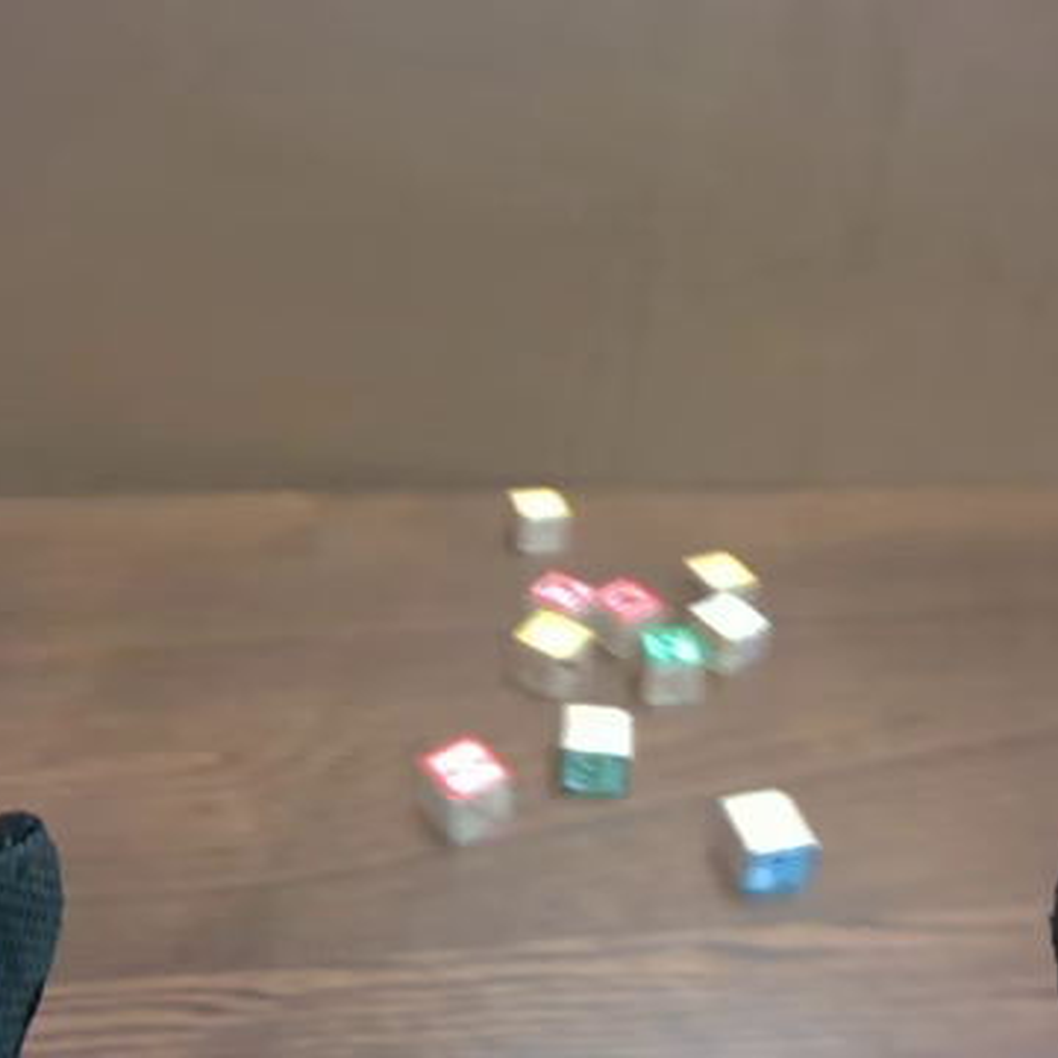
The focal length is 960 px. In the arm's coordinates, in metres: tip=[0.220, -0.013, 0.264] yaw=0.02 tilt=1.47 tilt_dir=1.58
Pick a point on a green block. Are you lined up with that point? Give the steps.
Green block: at (595, 774)
Going straight down, the gripper lands: below the picture
Offset right in the picture ≈ 0.044 m
Offset up in the picture ≈ 0.260 m
Picture right, in the arm's axes = (cos(yaw), sin(yaw)) = (cos(0.02), sin(0.02)) = (1.000, 0.020)
Picture up, in the arm's axes = (-sin(yaw), cos(yaw)) = (-0.020, 1.000)
Move = offset right × picture right + offset up × picture up = 0.044 × (1.000, 0.020) + 0.260 × (-0.020, 1.000) = (0.039, 0.261) m
Goal = tip + move = (0.220, -0.013) + (0.039, 0.261) = (0.259, 0.248) m
Length of the move = √(0.039² + 0.261²) = 0.264 m
Lined up (within 0.02 m)? 0.264 ≥ 0.02, so no
